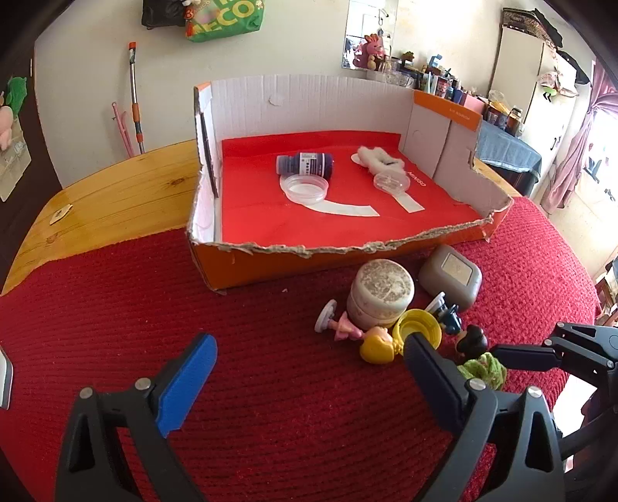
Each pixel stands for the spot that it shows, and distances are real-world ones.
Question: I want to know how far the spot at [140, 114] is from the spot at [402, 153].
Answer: 124.3 cm.

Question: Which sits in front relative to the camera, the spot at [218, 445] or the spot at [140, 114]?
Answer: The spot at [218, 445].

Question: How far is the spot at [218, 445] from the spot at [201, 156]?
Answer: 19.9 cm.

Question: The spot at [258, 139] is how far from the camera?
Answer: 26.0 cm.

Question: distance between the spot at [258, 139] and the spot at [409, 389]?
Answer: 29.8 cm.

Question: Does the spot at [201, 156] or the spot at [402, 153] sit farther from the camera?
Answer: The spot at [402, 153].

